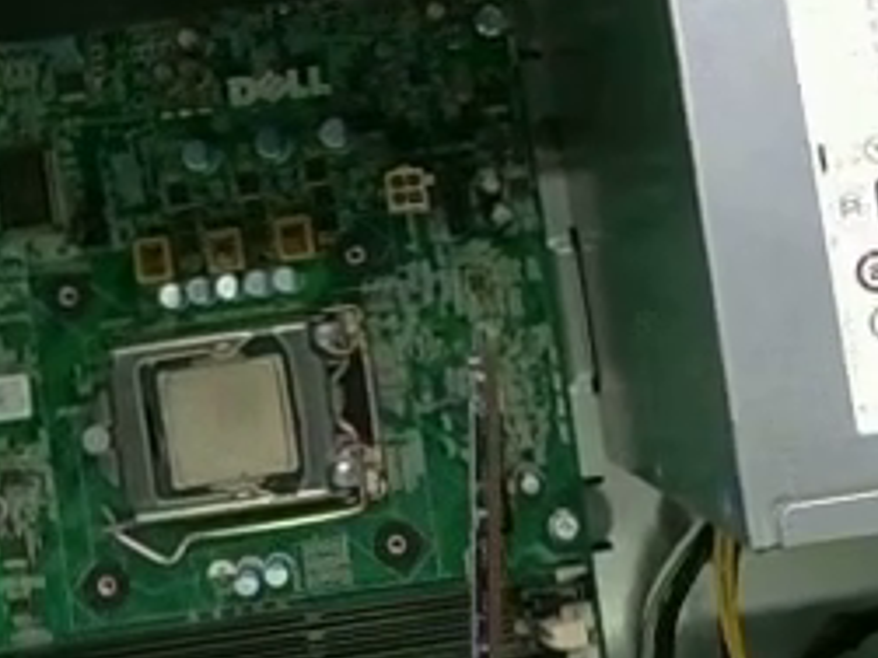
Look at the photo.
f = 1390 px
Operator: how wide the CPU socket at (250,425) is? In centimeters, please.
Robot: It's about 6.6 centimeters across.
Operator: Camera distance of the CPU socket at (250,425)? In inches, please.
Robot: Its depth is about 13.8 inches.
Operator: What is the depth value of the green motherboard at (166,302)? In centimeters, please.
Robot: Roughly 35.5 centimeters.
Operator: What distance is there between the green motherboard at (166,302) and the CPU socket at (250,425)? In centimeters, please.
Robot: That's roughly 3.8 centimeters.
